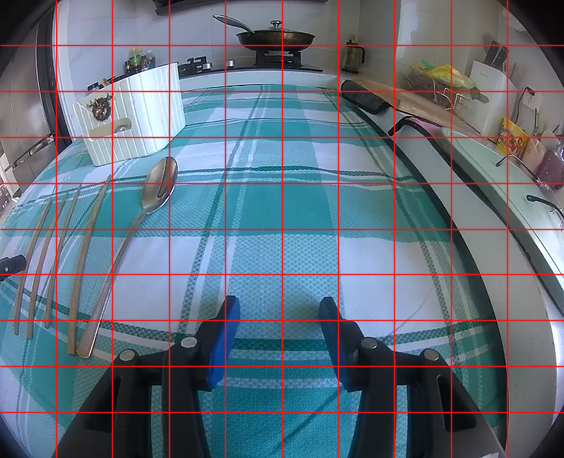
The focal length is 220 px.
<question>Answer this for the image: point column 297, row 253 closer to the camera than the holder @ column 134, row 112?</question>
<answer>yes</answer>
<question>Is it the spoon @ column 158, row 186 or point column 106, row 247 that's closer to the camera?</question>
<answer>point column 106, row 247</answer>
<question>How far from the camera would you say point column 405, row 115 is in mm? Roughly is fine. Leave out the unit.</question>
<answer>223</answer>
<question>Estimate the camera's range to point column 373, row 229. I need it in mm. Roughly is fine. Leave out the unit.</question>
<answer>164</answer>
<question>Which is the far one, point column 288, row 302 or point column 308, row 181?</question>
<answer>point column 308, row 181</answer>
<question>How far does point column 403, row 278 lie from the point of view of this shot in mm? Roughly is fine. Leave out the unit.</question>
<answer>135</answer>
